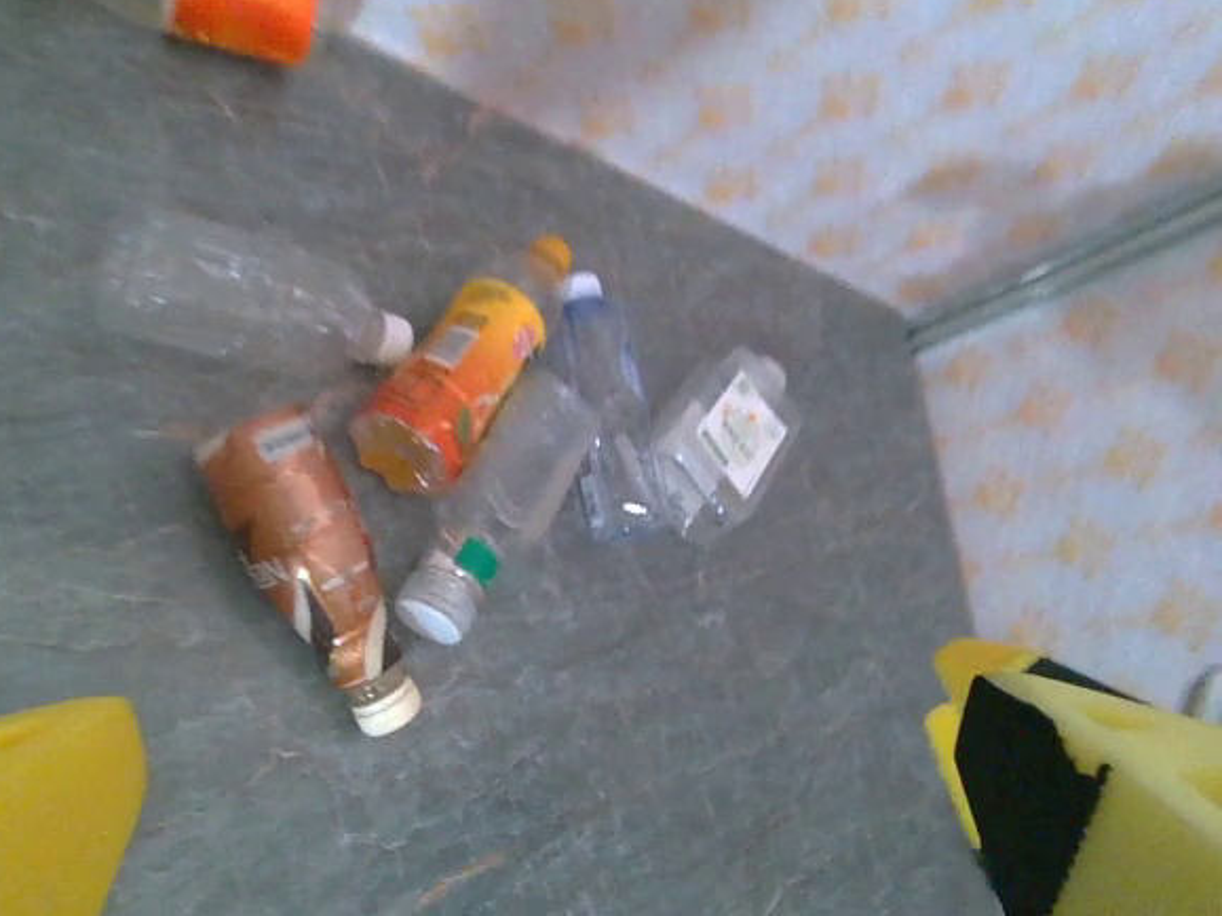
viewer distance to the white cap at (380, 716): 39.6 cm
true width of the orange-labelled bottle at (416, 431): 5.4 cm
